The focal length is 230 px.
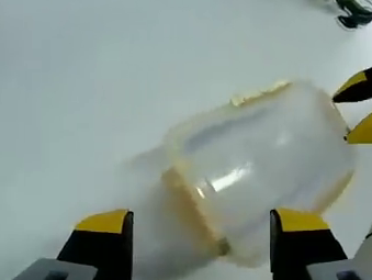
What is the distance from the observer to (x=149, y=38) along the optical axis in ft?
0.832

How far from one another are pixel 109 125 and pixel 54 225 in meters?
0.104

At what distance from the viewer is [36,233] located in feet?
0.503

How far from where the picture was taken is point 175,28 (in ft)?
0.888

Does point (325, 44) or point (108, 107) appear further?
point (325, 44)

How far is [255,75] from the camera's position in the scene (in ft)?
0.916

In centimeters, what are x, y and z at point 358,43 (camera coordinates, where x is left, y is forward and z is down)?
(-44.4, 44.0, -23.5)

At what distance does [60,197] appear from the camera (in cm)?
17.1

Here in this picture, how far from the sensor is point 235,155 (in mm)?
230

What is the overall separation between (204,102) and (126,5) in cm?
16.9

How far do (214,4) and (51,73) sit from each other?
0.256m

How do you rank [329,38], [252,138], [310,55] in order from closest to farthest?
[252,138] → [310,55] → [329,38]

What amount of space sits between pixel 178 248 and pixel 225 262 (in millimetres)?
45

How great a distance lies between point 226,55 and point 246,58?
0.097ft

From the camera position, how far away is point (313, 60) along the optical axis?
1.092 feet

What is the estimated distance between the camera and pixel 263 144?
0.799 ft

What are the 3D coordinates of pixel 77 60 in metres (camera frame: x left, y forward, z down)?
(0.117, 0.217, -0.078)

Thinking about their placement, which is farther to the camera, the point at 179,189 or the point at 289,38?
the point at 289,38

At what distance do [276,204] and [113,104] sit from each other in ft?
0.620

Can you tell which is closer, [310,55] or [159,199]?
[159,199]

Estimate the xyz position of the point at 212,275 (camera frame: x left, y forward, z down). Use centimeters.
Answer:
(-1.9, 18.2, 12.1)

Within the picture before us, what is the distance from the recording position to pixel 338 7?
0.498m

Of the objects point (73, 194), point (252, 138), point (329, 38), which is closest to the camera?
point (73, 194)
